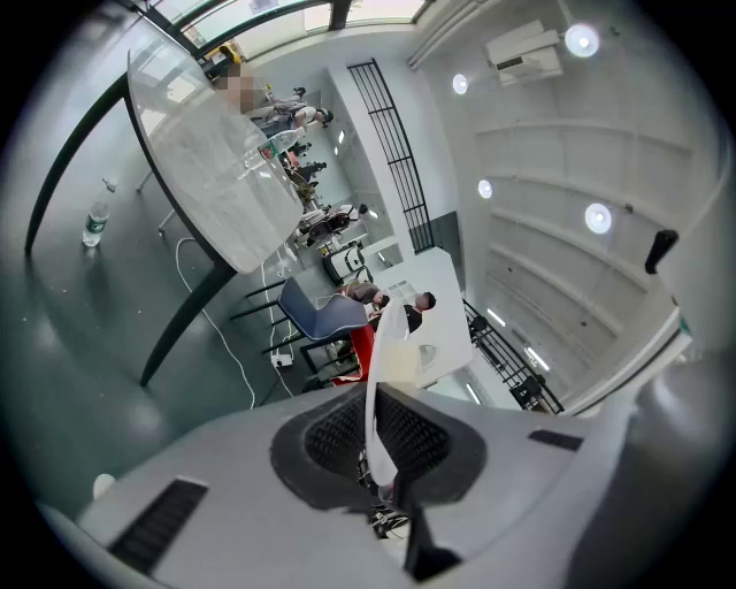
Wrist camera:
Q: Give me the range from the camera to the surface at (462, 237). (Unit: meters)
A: about 5.841 meters
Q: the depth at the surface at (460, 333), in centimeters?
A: about 322.6 centimeters
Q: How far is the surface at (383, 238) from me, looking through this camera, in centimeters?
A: about 585.1 centimeters
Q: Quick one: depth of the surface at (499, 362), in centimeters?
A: about 370.0 centimeters
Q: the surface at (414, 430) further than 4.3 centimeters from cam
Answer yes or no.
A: yes
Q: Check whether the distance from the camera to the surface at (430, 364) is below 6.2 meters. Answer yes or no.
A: yes
